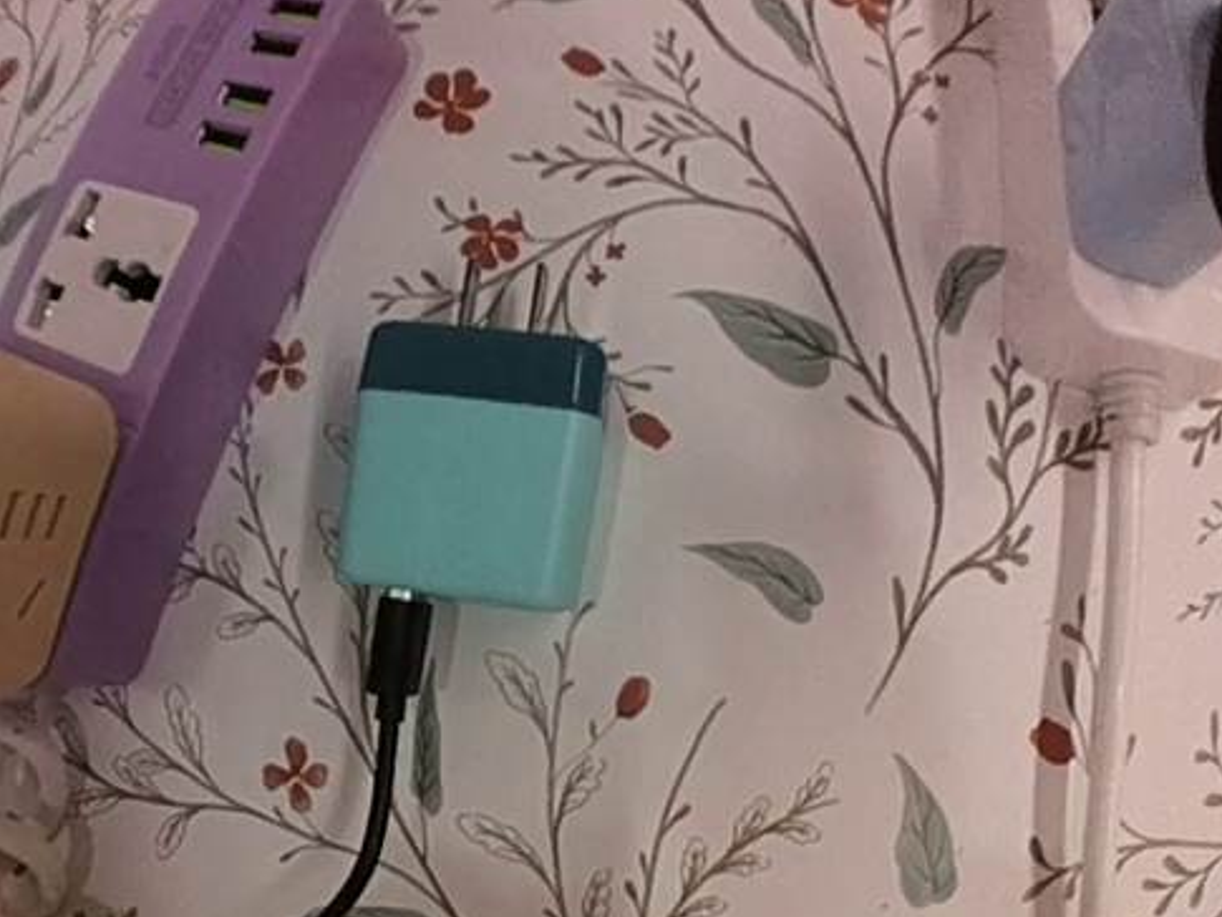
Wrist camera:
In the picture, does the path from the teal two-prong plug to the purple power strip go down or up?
Up.
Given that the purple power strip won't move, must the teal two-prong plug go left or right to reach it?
Left.
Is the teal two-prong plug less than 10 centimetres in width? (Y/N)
Y.
